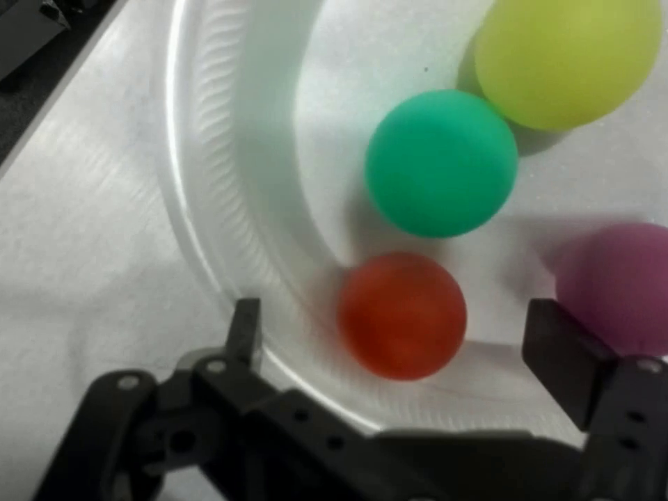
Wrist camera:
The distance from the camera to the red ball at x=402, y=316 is 151 mm.
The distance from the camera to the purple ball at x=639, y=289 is 140 mm.
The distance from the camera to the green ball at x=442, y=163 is 129 mm.
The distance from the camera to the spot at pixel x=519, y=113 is 135 mm.
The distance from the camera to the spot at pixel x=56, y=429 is 198 mm.
